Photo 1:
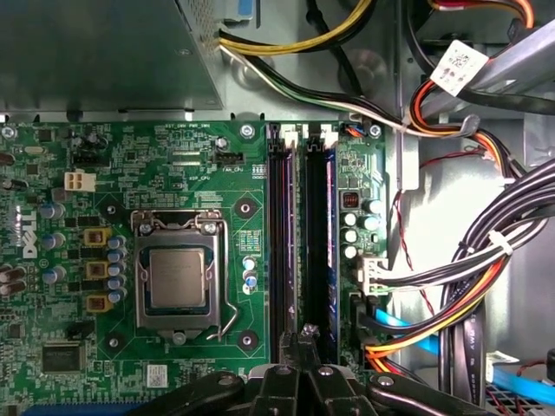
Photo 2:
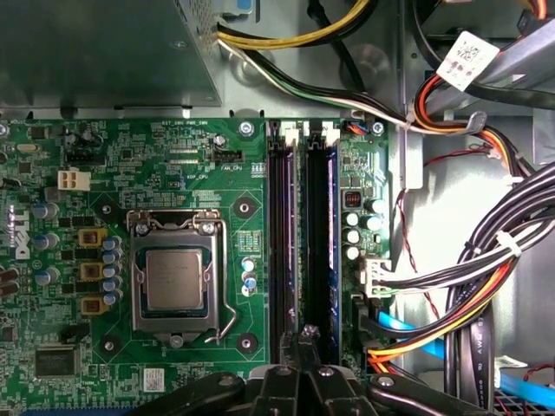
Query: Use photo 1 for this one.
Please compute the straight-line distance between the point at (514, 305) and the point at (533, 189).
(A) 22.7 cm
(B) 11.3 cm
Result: (B)
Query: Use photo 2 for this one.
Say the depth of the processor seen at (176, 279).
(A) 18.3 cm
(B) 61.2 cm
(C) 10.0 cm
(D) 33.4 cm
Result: (A)
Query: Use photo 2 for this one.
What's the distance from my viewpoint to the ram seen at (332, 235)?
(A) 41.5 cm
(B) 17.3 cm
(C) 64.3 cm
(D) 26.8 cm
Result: (B)
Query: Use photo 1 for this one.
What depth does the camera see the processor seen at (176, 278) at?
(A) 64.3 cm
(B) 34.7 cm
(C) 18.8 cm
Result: (C)
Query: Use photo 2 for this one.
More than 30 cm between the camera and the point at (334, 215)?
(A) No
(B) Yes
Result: (A)
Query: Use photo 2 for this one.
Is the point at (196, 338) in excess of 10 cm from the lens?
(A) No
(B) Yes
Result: (B)
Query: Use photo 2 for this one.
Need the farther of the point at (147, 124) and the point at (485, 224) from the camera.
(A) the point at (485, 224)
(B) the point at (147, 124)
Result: (B)
